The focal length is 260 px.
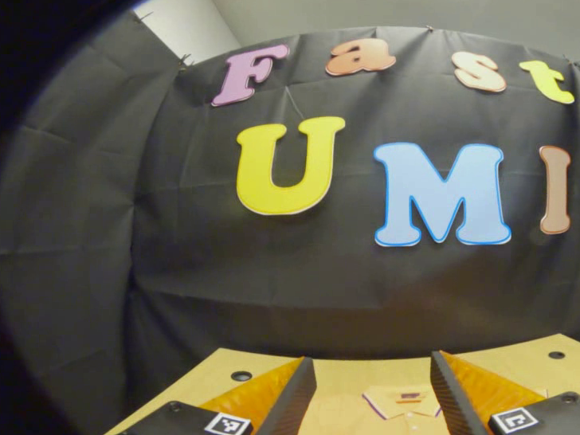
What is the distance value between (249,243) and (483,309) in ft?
2.364

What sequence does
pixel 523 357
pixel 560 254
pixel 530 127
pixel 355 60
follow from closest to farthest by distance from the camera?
pixel 523 357 < pixel 560 254 < pixel 530 127 < pixel 355 60

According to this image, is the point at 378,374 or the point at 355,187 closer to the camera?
the point at 378,374

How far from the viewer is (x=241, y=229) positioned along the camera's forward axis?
0.780 metres

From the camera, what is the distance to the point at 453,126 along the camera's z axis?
24.05 inches

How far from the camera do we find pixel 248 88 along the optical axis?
89.3cm

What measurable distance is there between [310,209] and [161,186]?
64.9cm

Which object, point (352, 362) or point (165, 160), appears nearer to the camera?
point (352, 362)

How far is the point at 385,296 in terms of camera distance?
2.003 feet

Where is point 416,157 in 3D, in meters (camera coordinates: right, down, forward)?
(0.340, -0.203, 0.635)

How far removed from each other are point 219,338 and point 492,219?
0.961 meters

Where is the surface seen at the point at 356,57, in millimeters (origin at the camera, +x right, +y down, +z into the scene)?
(182, -696, 771)

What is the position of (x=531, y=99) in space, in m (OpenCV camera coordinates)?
(0.787, -0.543, 0.509)

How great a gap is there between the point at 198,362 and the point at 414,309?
0.819 meters

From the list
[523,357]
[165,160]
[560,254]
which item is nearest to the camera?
[523,357]

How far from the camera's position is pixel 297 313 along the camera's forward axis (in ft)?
2.252

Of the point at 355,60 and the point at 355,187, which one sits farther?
the point at 355,60

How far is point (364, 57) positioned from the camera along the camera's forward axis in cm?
76.0

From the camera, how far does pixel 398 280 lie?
605mm

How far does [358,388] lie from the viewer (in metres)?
0.441

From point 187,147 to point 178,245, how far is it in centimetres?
41.9

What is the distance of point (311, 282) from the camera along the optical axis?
2.247 ft

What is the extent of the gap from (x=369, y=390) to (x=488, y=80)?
1160mm
